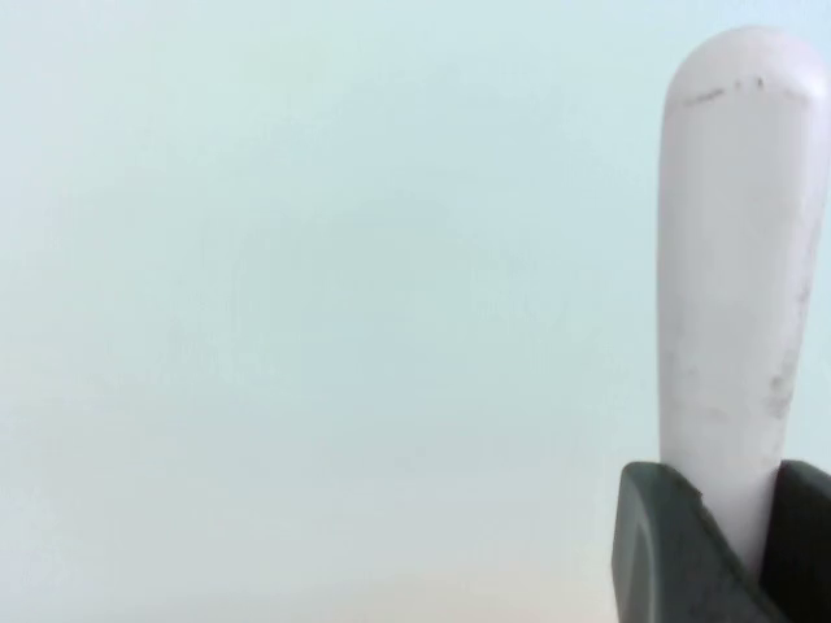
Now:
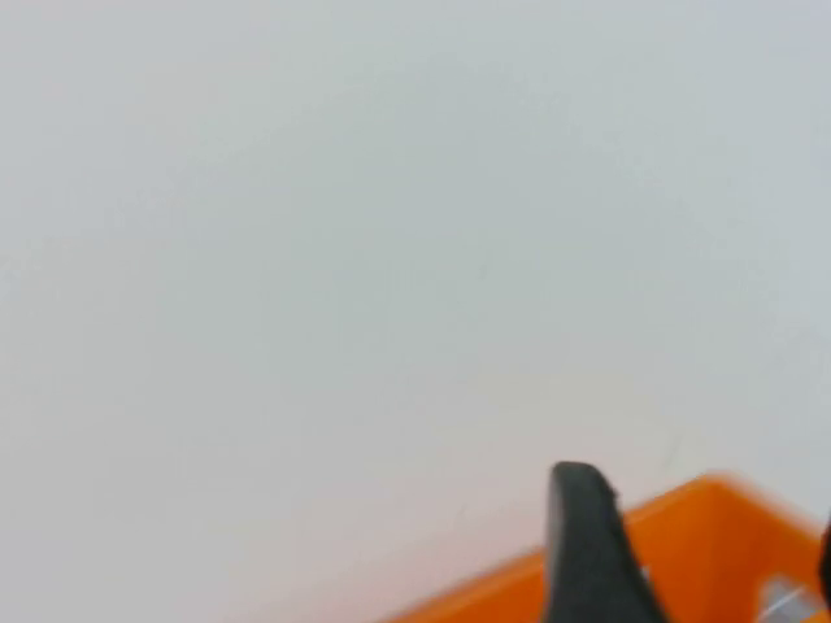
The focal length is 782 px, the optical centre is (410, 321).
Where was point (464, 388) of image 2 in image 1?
[503, 530]
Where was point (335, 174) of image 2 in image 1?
[454, 332]
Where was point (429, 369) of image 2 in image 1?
[480, 506]
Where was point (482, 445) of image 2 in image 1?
[504, 583]
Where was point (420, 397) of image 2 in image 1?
[465, 528]
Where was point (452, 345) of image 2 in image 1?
[505, 492]
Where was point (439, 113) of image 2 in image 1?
[551, 304]
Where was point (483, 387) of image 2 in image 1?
[520, 534]
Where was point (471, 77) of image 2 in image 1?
[585, 282]
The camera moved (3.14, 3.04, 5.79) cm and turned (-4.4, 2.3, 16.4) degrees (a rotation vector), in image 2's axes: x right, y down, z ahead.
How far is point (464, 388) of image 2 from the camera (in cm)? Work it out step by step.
Same point in image 1: (503, 530)
Lens distortion: small
Corrected for the turn = (503, 530) rotated by (4.4, -2.3, -16.4) degrees = (516, 437)
Disparity in x = 516 - 464 = 52 px
Pixels from centre = 516 - 410 = 106 px
Depth = (focal length * move right - pixels from centre * move ahead) / disparity = (782 * 3.14 - 106 * 5.79) / 52 = (2455.48 - 613.74) / 52 = 1841.74 / 52 = 35.4 cm
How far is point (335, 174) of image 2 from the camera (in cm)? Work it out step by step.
Same point in image 1: (454, 332)
Lens distortion: small
Corrected for the turn = (454, 332) rotated by (4.4, -2.3, -16.4) degrees = (416, 264)
Disparity in y = 264 - 174 = 90 px
Pixels from centre = 264 - 321 = -57 px
Depth = (focal length * move down - pixels from centre * move ahead) / disparity = (782 * 3.04 - (-57) * 5.79) / 90 = (2377.28 - (-330.03)) / 90 = 2707.31 / 90 = 30.1 cm
